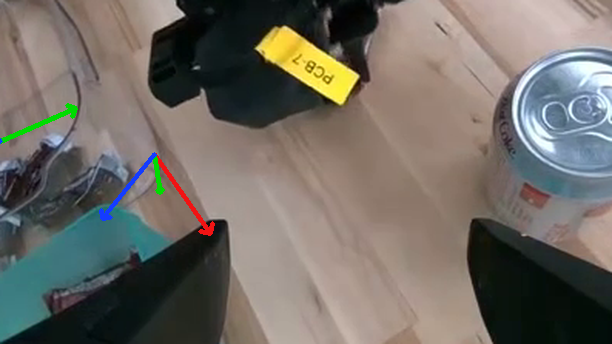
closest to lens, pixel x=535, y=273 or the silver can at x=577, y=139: Pixel x=535, y=273
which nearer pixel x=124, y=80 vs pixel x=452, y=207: Pixel x=452, y=207
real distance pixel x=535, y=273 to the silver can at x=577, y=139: 0.127 meters
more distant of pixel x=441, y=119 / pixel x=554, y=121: Pixel x=441, y=119
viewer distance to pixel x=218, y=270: 0.094 meters
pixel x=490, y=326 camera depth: 0.096 meters
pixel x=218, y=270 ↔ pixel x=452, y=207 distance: 0.243 meters
